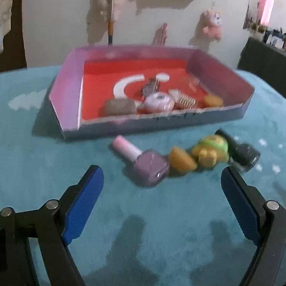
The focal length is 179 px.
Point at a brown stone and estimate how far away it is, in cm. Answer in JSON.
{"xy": [120, 106], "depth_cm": 26.1}
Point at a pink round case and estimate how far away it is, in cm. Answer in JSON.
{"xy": [158, 103], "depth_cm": 27.5}
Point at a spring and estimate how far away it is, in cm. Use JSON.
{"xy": [185, 102], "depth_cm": 30.0}
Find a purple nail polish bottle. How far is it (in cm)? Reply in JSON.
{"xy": [141, 161], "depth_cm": 19.3}
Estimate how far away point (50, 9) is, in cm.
86.7
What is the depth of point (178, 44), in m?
1.277
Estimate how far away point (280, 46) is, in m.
1.279
